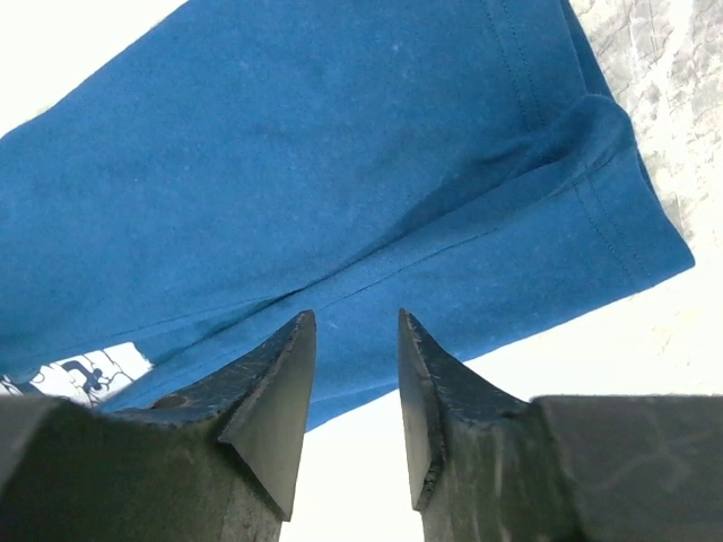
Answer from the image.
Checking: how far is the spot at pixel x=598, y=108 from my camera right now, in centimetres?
15.6 cm.
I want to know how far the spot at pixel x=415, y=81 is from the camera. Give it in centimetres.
18.5 cm.
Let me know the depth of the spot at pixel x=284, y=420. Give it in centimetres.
10.4 cm.
